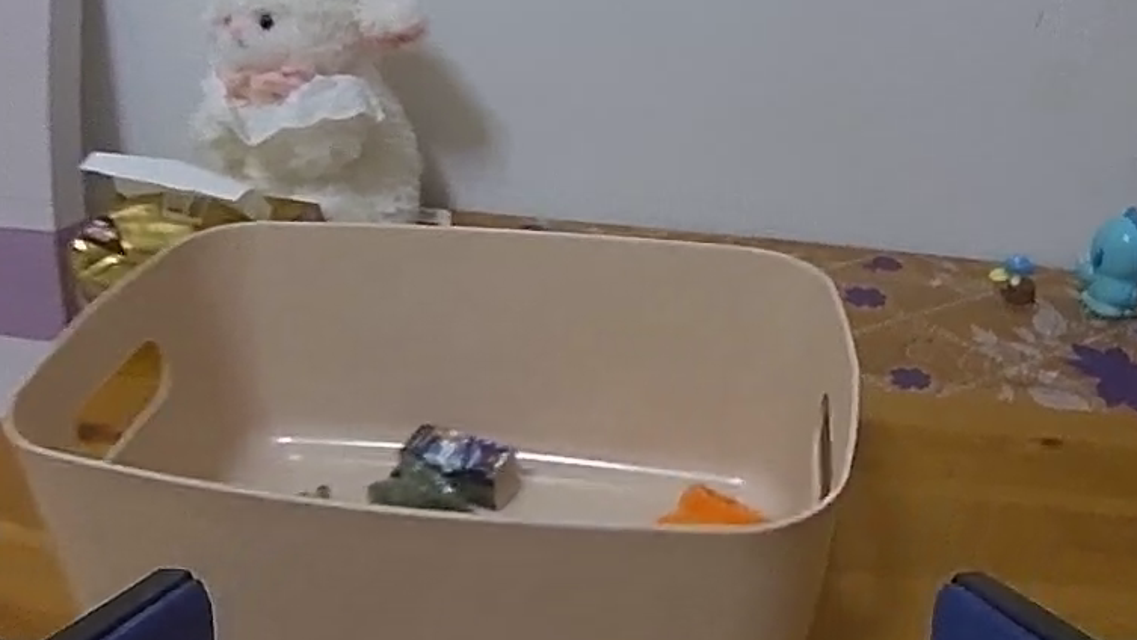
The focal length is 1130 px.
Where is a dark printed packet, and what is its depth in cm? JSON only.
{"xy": [464, 456], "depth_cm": 50.4}
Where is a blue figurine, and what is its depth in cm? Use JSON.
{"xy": [1113, 267], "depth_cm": 67.3}
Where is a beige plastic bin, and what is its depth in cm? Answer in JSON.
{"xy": [476, 637], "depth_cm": 34.0}
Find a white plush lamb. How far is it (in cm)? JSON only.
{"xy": [310, 94], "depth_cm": 68.5}
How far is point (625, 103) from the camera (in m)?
0.775
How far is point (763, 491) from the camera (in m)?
0.505
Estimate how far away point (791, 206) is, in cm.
78.3
